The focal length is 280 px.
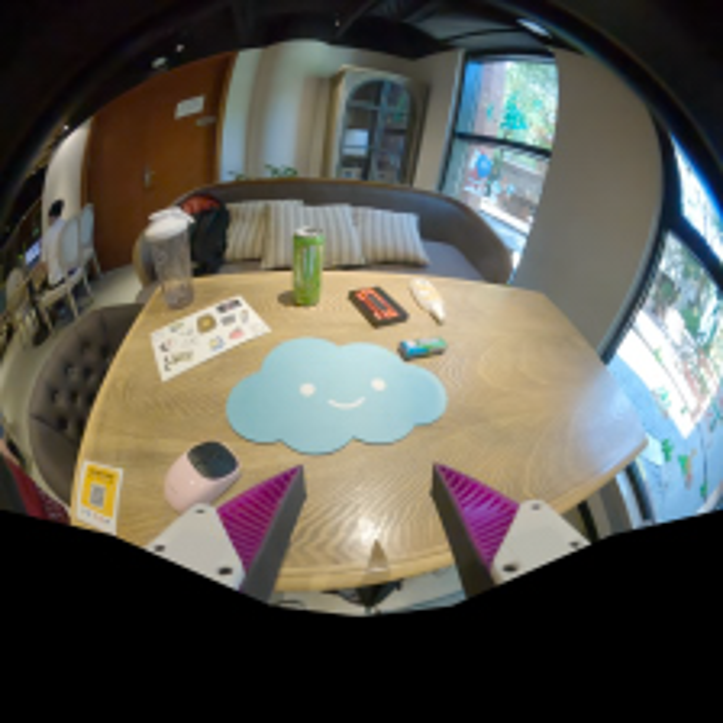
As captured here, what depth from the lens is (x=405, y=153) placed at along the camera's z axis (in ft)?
7.406

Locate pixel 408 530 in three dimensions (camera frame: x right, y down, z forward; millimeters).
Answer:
(51, 189, 270)

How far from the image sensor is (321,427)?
0.357 meters

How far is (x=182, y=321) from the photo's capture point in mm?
478

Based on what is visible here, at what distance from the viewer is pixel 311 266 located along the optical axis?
0.493 m

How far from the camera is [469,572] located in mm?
73

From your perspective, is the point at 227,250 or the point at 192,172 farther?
the point at 192,172

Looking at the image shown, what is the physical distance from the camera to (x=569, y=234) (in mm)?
942

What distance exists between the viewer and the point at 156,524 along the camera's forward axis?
216 millimetres

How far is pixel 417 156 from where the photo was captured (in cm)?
218.3

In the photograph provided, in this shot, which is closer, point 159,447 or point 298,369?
point 159,447

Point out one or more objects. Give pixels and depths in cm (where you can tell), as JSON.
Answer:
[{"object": "printed sheet", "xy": [204, 330], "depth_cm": 46.6}, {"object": "sofa", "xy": [359, 198], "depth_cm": 137.8}, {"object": "wooden table", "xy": [518, 405], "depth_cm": 42.6}, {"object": "grey jug", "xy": [169, 243], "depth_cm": 40.2}, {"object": "glass", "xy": [175, 298]}, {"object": "green can", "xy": [308, 266], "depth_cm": 49.2}]

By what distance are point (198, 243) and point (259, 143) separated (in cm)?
182.0

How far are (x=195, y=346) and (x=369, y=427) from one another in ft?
1.079

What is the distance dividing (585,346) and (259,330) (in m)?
0.832

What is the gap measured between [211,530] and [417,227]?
1657mm

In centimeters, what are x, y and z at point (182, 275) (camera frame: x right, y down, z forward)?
(-36.4, -17.2, 46.9)

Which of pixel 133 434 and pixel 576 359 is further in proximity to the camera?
pixel 576 359
